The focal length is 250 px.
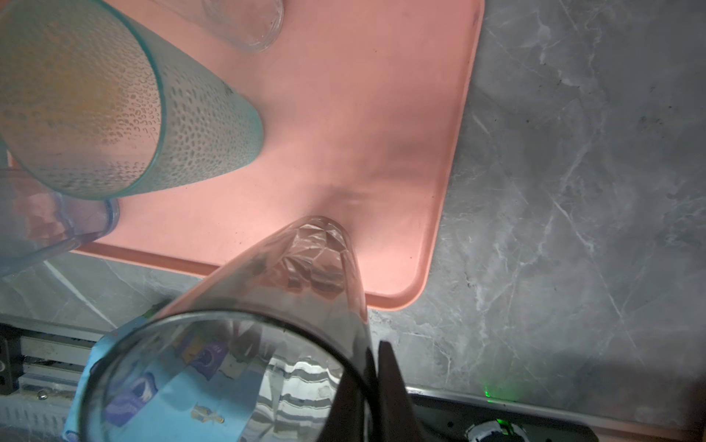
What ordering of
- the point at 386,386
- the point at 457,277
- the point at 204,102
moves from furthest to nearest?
the point at 457,277
the point at 204,102
the point at 386,386

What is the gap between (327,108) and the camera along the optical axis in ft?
0.686

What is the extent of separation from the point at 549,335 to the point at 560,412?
8.4cm

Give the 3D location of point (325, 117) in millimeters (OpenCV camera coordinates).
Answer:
(-37, -77, 210)

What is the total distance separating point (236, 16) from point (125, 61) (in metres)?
0.142

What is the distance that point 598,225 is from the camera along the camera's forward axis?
0.221 meters

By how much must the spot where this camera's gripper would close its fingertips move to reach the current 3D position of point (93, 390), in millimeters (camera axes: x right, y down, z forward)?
(-77, -4, -25)

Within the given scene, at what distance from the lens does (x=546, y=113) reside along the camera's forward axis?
8.14 inches

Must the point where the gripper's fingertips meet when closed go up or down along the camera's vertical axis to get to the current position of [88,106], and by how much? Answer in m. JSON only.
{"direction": "up", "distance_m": 0.085}

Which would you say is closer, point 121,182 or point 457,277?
point 121,182

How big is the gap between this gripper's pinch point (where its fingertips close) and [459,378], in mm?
212

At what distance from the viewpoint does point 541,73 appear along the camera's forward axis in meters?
0.202

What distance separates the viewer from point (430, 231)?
22.0cm

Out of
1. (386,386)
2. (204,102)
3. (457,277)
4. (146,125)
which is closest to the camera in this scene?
(386,386)

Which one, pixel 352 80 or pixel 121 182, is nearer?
pixel 121 182

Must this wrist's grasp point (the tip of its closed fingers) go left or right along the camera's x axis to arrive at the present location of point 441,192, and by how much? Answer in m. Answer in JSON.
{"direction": "right", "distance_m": 0.063}

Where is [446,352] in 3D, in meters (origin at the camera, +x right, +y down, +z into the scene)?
(0.077, 0.130, 0.247)

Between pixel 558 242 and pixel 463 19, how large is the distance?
0.645ft

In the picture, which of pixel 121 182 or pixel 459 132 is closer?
pixel 121 182

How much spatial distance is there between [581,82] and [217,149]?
0.276m

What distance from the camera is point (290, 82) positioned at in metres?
0.207

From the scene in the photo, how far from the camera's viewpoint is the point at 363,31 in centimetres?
19.8

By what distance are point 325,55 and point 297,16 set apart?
1.38 inches

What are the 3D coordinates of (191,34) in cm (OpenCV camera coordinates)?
(-14.7, -13.8, 20.3)

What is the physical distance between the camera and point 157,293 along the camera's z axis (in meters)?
0.249

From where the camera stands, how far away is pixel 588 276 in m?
0.229

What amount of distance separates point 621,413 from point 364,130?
369 mm
